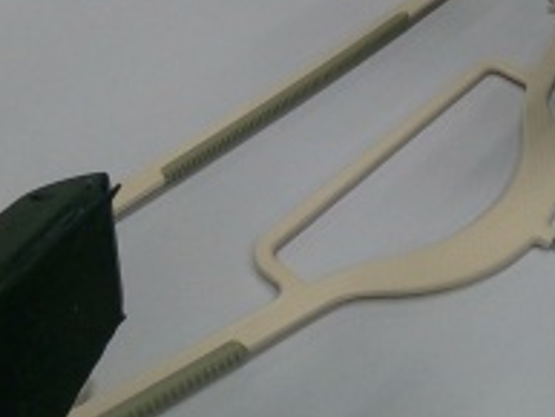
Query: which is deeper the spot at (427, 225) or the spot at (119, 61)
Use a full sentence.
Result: Of the spot at (427, 225) and the spot at (119, 61), the camera is farther from the spot at (119, 61).
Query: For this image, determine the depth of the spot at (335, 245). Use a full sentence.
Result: The distance between the lens and the spot at (335, 245) is 8.5 inches.
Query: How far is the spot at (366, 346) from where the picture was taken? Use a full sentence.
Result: From the look of it, the spot at (366, 346) is 7.5 inches from the camera.
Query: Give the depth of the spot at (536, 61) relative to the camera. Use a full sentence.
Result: In this image, the depth of the spot at (536, 61) is roughly 11.0 inches.
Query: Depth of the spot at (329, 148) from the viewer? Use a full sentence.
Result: From the look of it, the spot at (329, 148) is 9.8 inches from the camera.
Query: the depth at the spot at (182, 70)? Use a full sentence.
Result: The distance from the camera to the spot at (182, 70) is 11.1 inches.
